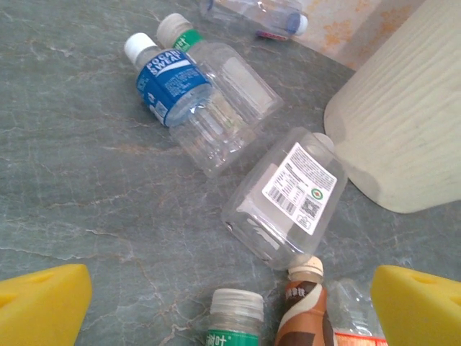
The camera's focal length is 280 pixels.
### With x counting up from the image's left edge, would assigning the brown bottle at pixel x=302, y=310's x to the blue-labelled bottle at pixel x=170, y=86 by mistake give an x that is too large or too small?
Too large.

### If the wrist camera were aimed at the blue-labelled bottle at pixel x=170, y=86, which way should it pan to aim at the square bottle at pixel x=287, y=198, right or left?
Right.

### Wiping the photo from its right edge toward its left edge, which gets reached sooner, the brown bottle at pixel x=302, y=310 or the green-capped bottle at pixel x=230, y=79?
The brown bottle.

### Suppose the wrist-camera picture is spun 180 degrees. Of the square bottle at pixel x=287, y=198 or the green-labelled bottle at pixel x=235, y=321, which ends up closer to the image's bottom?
The square bottle.

